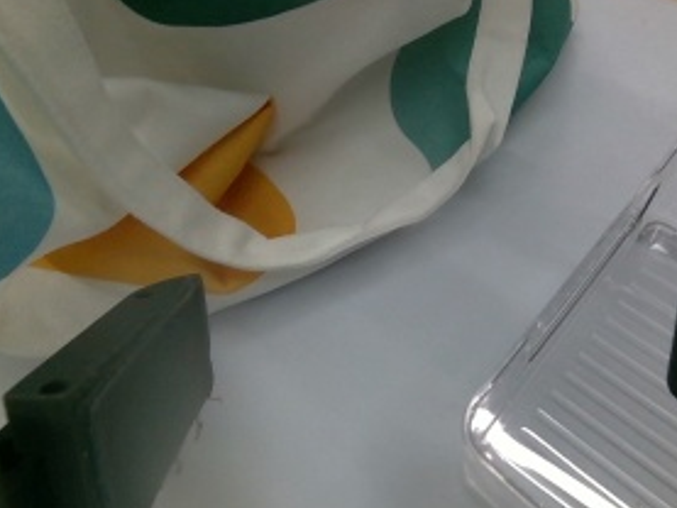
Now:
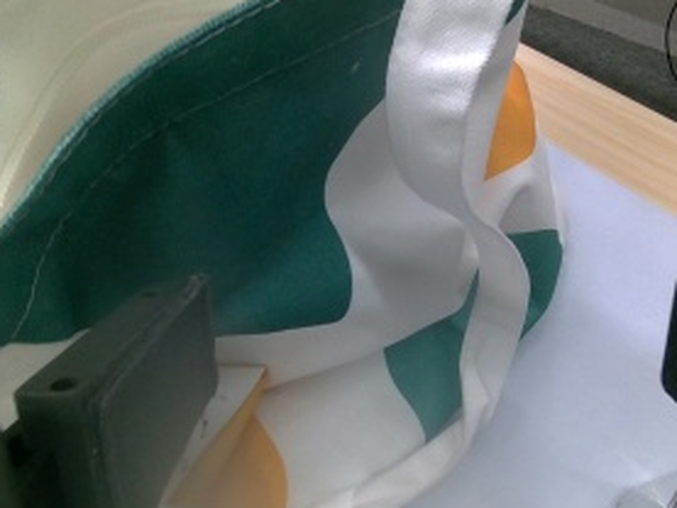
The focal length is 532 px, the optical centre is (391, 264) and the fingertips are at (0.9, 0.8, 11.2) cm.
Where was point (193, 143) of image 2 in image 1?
out of view
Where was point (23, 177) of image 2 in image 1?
out of view
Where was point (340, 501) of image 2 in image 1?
[349, 228]
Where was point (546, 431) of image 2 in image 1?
[557, 180]
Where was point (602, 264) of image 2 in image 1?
[614, 48]
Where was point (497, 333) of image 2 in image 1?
[503, 53]
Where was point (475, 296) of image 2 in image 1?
[480, 6]
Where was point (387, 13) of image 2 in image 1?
out of view
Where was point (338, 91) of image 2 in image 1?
out of view
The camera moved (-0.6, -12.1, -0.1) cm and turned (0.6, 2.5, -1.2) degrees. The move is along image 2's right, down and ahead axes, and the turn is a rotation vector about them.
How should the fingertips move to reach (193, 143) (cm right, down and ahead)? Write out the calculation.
Match in image 1: out of view, so can't triangulate
Estimated depth ≈ 13.0 cm
Right of the camera = (x - centre x) · depth / focal length = (193 - 391) · 13.0 / 532 = -4.8 cm
Down from the camera = (y - centre y) · depth / focal length = (143 - 264) · 13.0 / 532 = -3.0 cm
Offset = (right, down, depth) - fingertips = (-4.8, -3.0, 13.0) - (0.9, 0.8, 11.2) = (-5.7, -3.8, 1.8) cm
Is that point where the fingertips would close? no
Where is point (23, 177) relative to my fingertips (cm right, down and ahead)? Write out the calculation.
Match in image 1: out of view, so can't triangulate
Estimated depth ≈ 12.1 cm
Right of the camera = (x - centre x) · depth / focal length = (23 - 391) · 12.1 / 532 = -8.4 cm
Down from the camera = (y - centre y) · depth / focal length = (177 - 264) · 12.1 / 532 = -2.0 cm
Offset = (right, down, depth) - fingertips = (-8.4, -2.0, 12.1) - (0.9, 0.8, 11.2) = (-9.3, -2.8, 0.9) cm
Is that point where the fingertips would close? no
